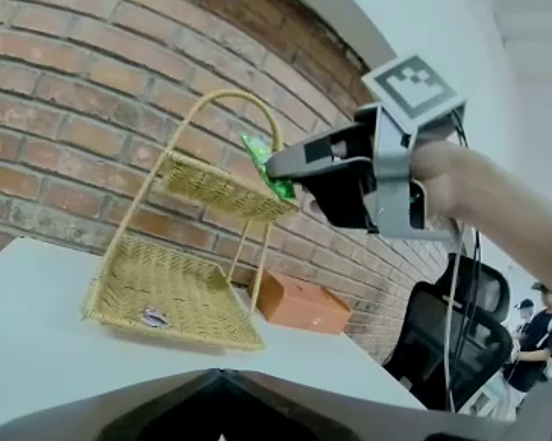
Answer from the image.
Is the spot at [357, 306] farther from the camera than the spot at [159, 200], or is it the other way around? the spot at [357, 306]
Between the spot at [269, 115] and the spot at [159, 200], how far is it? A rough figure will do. My estimate is 25 cm.
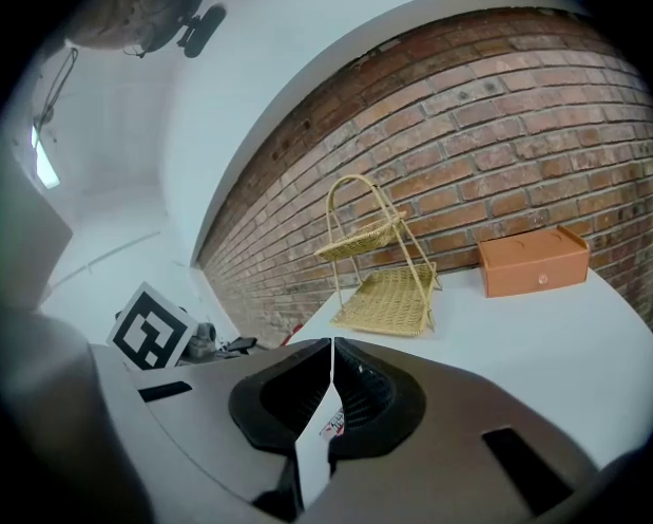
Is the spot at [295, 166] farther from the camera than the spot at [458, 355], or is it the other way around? the spot at [295, 166]
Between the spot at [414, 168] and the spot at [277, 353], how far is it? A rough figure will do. My estimate is 48 cm.
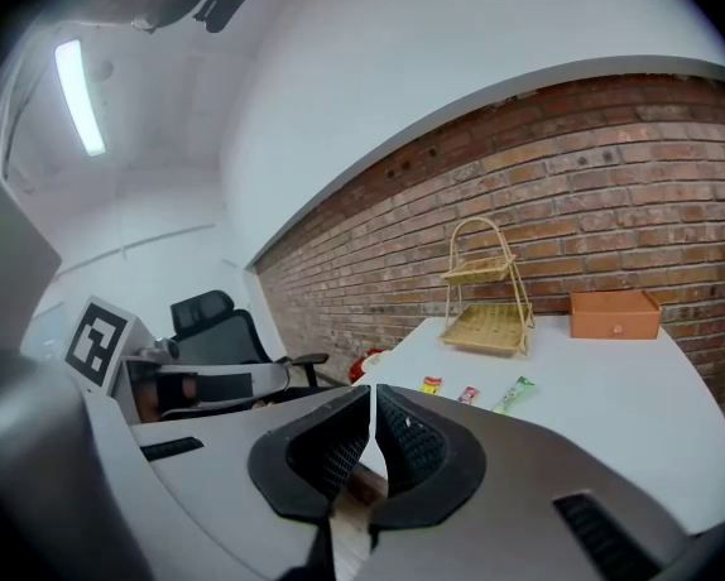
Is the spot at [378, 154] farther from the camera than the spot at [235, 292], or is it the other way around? the spot at [235, 292]
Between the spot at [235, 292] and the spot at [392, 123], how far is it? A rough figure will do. My estimate is 260 cm.
